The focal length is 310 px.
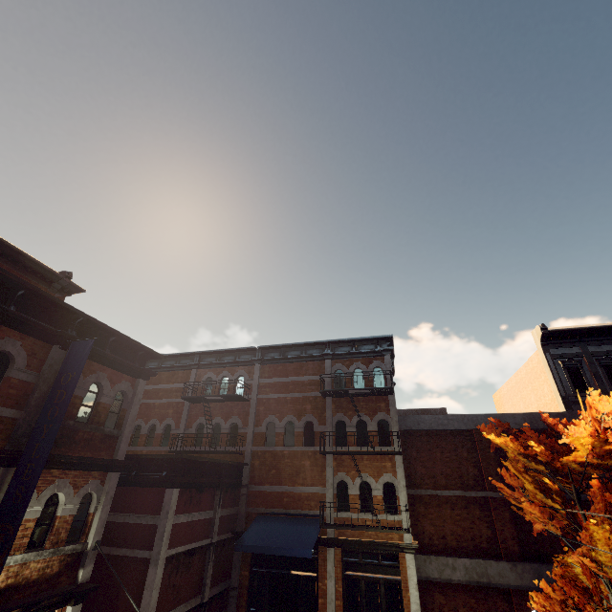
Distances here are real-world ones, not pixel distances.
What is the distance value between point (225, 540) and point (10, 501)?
9033 mm

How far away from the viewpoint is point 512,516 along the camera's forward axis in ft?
42.6

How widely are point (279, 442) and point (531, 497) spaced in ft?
32.7

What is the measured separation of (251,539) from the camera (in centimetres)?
1170

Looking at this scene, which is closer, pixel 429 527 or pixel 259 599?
pixel 259 599

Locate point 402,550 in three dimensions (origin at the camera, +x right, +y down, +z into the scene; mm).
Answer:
(3644, 9263, 11602)

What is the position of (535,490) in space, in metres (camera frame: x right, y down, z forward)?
(5.84, 4.69, 7.80)

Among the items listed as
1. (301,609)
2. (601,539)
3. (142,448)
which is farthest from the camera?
(142,448)

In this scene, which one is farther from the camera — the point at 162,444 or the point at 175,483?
the point at 162,444

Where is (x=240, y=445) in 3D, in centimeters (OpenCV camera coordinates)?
(-326, 693, 1523)

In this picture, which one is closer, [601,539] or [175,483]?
[601,539]

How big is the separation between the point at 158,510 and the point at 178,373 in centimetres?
920

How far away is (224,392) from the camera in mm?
17078

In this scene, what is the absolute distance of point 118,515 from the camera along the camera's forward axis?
10195 millimetres

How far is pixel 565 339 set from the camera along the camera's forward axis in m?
16.6

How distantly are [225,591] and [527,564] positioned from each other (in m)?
12.0

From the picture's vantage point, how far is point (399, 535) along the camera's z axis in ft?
39.0

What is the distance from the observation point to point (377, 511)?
12445 mm

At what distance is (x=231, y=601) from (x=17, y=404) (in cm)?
1134

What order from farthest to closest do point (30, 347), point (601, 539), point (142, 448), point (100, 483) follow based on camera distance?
point (142, 448) → point (100, 483) → point (30, 347) → point (601, 539)

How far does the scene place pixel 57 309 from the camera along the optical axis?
26.5 ft

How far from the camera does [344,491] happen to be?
1324 centimetres

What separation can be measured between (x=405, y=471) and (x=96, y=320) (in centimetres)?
1468
